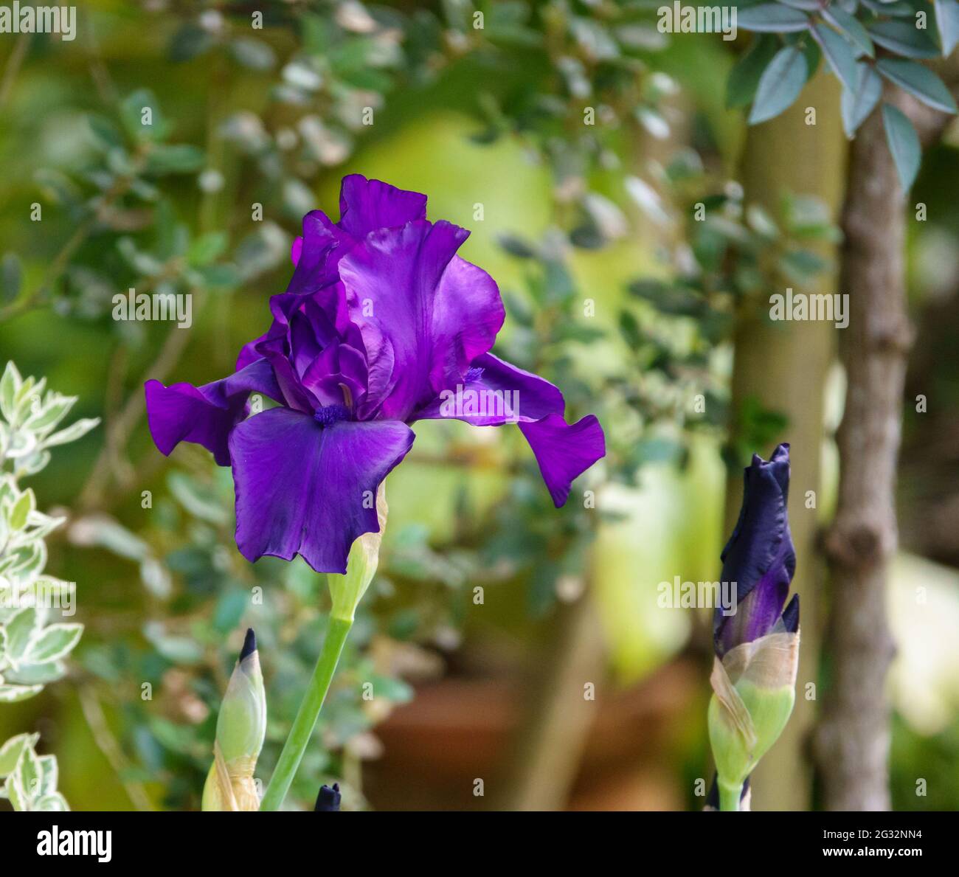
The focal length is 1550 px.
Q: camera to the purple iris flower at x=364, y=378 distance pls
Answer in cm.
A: around 40.8 cm
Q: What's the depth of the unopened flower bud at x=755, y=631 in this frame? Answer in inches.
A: around 16.6 in
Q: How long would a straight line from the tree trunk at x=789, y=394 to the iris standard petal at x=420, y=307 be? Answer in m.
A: around 0.340 m
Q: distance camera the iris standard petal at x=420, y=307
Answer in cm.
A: around 41.6 cm
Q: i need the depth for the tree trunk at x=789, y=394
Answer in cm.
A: around 71.5 cm
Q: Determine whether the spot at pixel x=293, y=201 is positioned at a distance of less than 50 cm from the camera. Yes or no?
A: no
